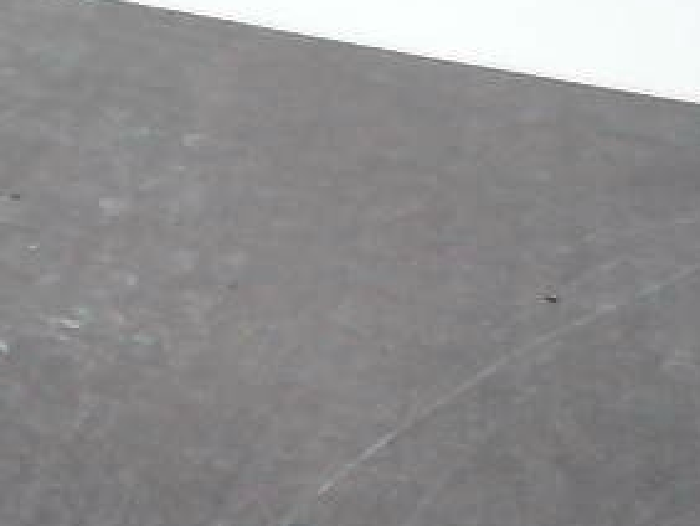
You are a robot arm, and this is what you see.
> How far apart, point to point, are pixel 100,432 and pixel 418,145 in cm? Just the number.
30
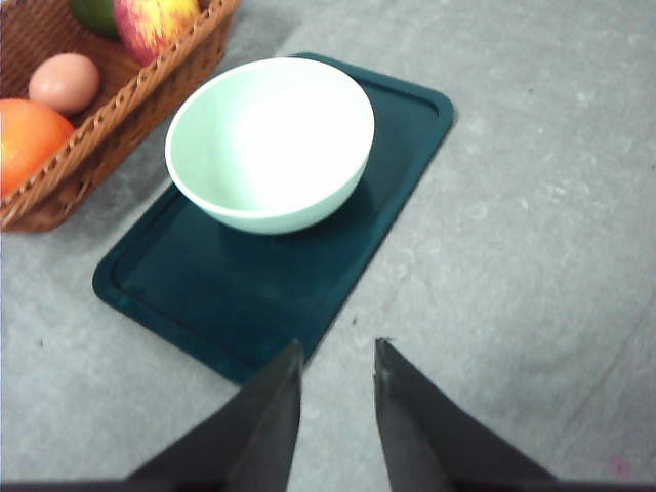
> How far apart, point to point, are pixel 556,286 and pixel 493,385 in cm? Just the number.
8
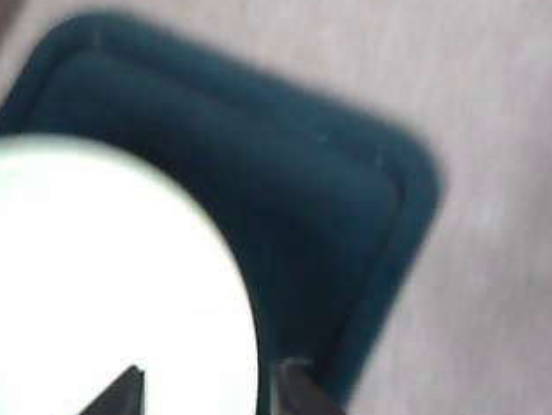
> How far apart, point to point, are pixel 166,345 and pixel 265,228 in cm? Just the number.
5
